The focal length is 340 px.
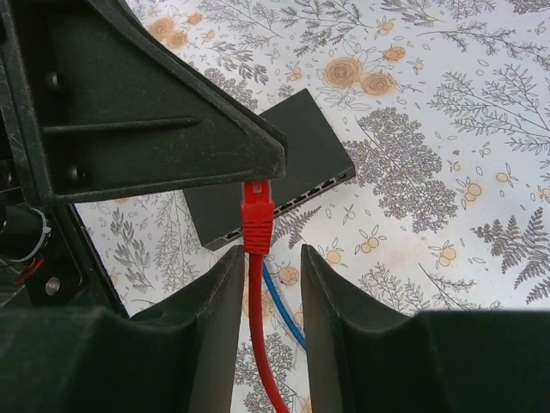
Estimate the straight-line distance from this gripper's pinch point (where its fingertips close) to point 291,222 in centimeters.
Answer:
17.5

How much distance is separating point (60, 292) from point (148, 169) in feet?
1.098

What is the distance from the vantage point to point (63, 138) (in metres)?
0.110

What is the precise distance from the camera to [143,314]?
0.247 ft

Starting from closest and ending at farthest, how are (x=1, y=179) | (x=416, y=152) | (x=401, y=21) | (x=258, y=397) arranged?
1. (x=1, y=179)
2. (x=258, y=397)
3. (x=416, y=152)
4. (x=401, y=21)

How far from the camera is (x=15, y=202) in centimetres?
11.3

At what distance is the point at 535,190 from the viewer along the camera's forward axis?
271 millimetres

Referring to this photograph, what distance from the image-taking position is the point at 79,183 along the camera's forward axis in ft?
0.381

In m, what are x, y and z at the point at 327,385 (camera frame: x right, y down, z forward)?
(0.010, 0.035, 0.067)

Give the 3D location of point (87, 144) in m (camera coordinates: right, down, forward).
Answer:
(-0.065, -0.023, 0.116)

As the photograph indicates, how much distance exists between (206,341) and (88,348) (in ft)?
0.111

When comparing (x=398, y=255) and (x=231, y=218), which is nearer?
(x=398, y=255)

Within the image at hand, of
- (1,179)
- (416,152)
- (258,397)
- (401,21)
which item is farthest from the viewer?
(401,21)

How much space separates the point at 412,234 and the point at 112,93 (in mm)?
253

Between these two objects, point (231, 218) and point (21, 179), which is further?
point (231, 218)

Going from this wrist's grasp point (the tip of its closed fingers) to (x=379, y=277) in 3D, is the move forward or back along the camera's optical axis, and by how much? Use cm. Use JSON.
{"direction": "forward", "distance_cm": 13.6}

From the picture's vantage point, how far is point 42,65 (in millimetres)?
103

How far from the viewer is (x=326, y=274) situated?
0.107m

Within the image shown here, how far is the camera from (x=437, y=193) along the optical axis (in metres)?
0.293

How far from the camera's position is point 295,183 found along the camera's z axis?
30.7 cm

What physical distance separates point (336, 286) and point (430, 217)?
0.224 metres

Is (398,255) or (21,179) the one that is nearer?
(21,179)

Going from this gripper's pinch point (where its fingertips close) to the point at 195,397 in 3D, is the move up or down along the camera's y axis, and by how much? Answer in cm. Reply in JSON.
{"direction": "down", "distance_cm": 1.7}

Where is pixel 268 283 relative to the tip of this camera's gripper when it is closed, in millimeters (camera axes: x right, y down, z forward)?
(-5, 47, 157)

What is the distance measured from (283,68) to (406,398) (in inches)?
15.51

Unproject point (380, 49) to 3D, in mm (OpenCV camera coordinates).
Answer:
(111, -170, 355)

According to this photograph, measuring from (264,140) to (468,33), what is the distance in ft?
1.060
